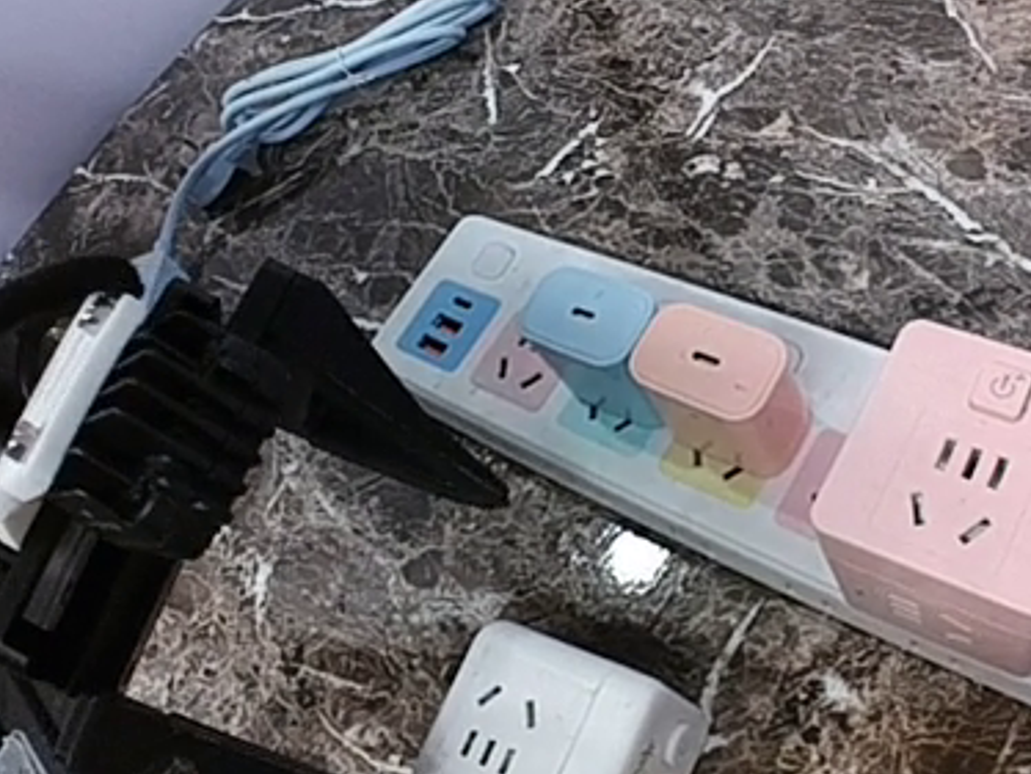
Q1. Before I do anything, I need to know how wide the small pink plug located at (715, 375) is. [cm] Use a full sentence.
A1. The true width of the small pink plug located at (715, 375) is 5.3 cm.

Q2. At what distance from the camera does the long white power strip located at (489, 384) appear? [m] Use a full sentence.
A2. Measured from the camera, the long white power strip located at (489, 384) is 0.333 m away.

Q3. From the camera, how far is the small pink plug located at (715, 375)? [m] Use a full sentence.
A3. In this image, the depth of the small pink plug located at (715, 375) is roughly 0.251 m.

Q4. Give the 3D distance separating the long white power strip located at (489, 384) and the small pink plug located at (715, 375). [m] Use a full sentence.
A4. Going straight from the long white power strip located at (489, 384) to the small pink plug located at (715, 375) covers 0.109 m.

